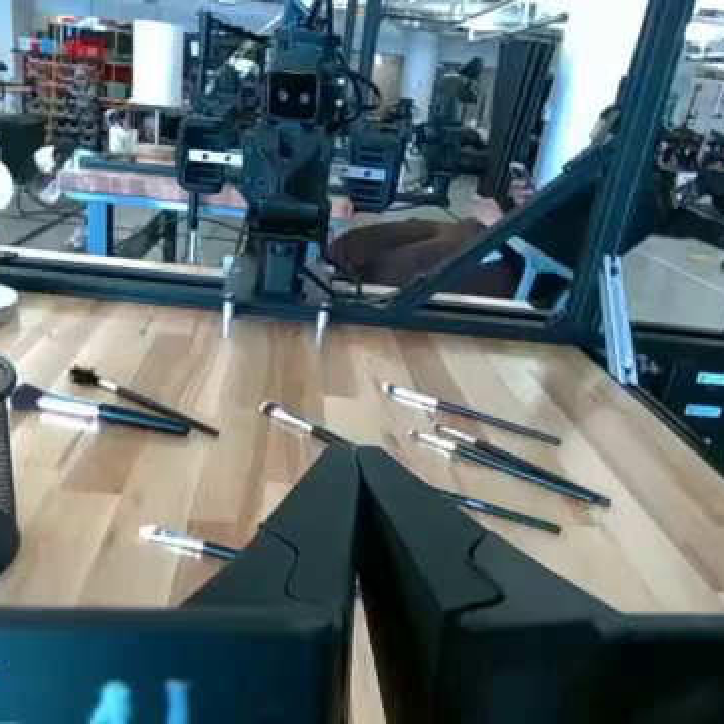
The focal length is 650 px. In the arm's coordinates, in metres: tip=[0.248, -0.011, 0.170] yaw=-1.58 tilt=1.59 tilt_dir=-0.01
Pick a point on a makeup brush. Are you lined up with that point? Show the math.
Makeup brush: pixel (29, 399)
Spot straight below the gripper: below the picture
Offset right in the picture ≈ -0.206 m
Offset up in the picture ≈ 0.363 m
Picture right, in the arm's axes = (cos(yaw), sin(yaw)) = (cos(-1.58), sin(-1.58)) = (-0.009, -1.000)
Picture up, in the arm's axes = (-sin(yaw), cos(yaw)) = (1.000, -0.009)
Move = offset right × picture right + offset up × picture up = -0.206 × (-0.009, -1.000) + 0.363 × (1.000, -0.009) = (0.365, 0.203) m
Goal = tip + move = (0.248, -0.011) + (0.365, 0.203) = (0.613, 0.192) m
Length of the move = √(0.365² + 0.203²) = 0.418 m
Lined up (within 0.02 m)? 0.418 ≥ 0.02, so no
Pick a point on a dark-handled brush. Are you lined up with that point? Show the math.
Dark-handled brush: pixel (529, 471)
Spot straight below the gripper: below the picture
Offset right in the picture ≈ 0.172 m
Offset up in the picture ≈ 0.331 m
Picture right, in the arm's axes = (cos(yaw), sin(yaw)) = (cos(-1.58), sin(-1.58)) = (-0.009, -1.000)
Picture up, in the arm's axes = (-sin(yaw), cos(yaw)) = (1.000, -0.009)
Move = offset right × picture right + offset up × picture up = 0.172 × (-0.009, -1.000) + 0.331 × (1.000, -0.009) = (0.329, -0.175) m
Goal = tip + move = (0.248, -0.011) + (0.329, -0.175) = (0.577, -0.186) m
Length of the move = √(0.329² + (-0.175)²) = 0.373 m
Lined up (within 0.02 m)? 0.373 ≥ 0.02, so no
